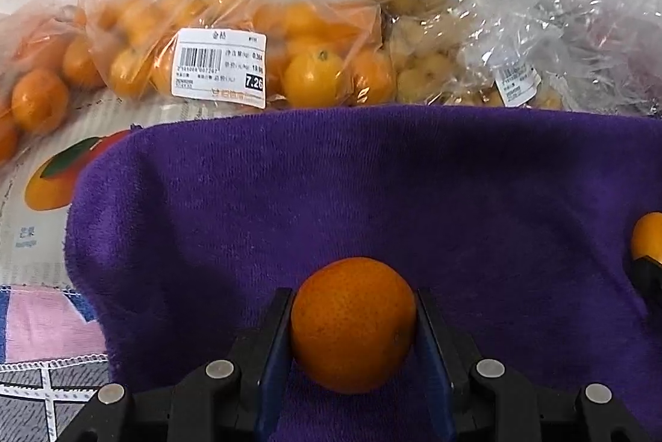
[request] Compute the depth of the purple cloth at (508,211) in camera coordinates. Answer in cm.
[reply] Estimated at 16.8cm.
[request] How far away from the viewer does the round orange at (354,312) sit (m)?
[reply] The round orange at (354,312) sits about 0.093m away.
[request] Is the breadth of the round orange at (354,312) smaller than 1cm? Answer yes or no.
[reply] No.
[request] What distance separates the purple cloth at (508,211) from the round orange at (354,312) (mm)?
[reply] Straight line: 109mm.
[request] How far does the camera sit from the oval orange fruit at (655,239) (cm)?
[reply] Roughly 14.6cm.
